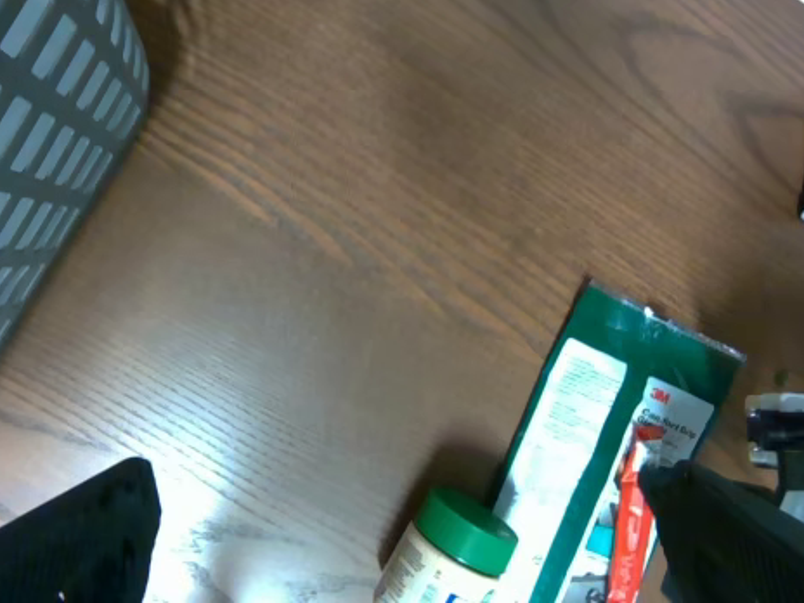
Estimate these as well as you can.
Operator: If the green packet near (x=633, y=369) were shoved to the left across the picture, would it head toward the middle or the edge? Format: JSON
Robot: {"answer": "the middle"}
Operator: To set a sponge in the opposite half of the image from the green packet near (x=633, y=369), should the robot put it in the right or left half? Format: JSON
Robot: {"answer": "left"}
